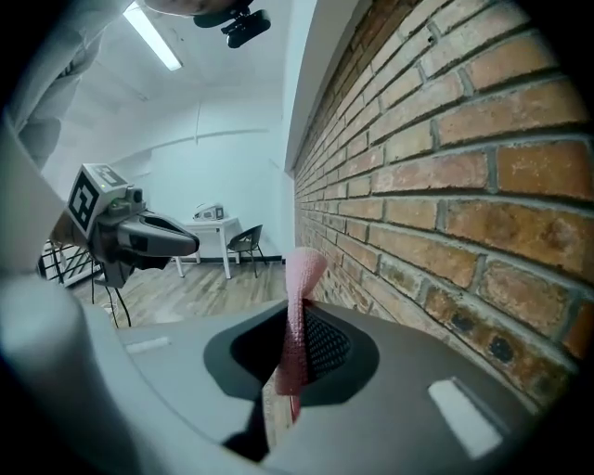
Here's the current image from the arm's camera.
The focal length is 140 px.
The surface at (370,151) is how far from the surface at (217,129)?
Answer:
Around 2.57 meters
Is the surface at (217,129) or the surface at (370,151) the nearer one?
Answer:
The surface at (370,151)
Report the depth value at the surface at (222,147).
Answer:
Around 1.88 meters
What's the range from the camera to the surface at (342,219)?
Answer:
Around 0.46 meters
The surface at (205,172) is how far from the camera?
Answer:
Around 1.93 meters
